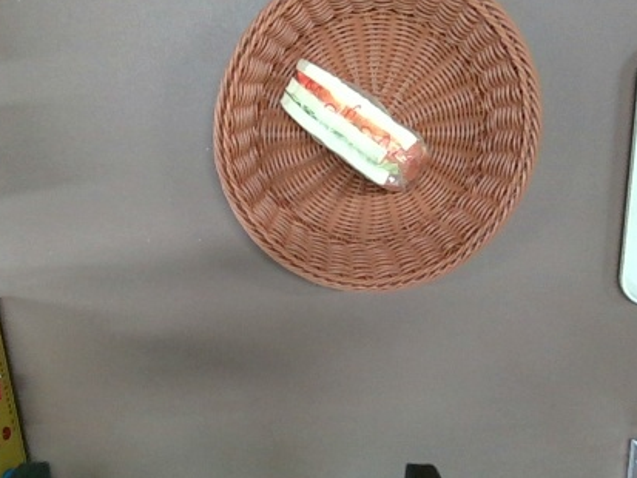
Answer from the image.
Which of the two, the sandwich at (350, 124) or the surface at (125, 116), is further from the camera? The surface at (125, 116).
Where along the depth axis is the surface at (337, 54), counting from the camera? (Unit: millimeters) 577 millimeters.
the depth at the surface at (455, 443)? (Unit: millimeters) 688 millimeters.
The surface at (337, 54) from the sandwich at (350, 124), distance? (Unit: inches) 4 inches.
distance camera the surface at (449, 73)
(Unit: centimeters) 58 centimeters.
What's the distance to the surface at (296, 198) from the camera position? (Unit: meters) 0.60 meters.
